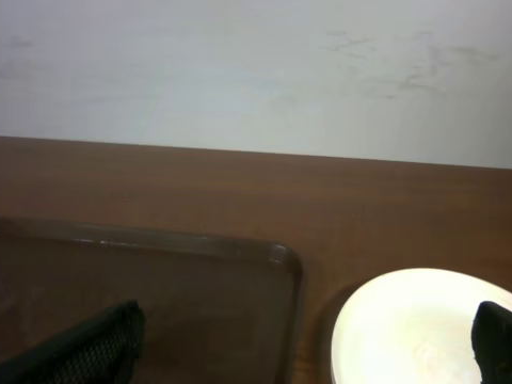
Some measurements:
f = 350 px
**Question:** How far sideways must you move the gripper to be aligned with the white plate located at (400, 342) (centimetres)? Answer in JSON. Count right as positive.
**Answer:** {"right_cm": 7.7}

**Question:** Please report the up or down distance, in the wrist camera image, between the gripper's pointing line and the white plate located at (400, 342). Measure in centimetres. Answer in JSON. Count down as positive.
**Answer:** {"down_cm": 16.1}

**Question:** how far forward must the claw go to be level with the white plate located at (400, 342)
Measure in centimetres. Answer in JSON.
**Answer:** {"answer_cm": 13.5}

